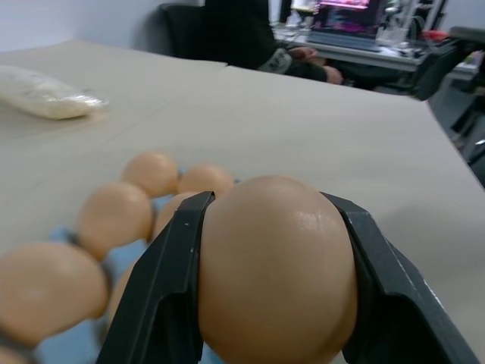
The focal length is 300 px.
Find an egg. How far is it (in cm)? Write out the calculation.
Location: (115, 218)
Endpoints: (78, 233), (151, 202)
Span in the image = sqrt((151 - 78)^2 + (233 - 202)^2) = 79 px
Actual span ≈ 4.4 cm
Distance from the camera = focal length * actual span / span in the image = 300 * 4.4 / 79 = 16.7 cm
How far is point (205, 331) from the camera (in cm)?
6.4
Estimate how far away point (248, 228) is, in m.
0.07
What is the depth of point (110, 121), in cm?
37.5
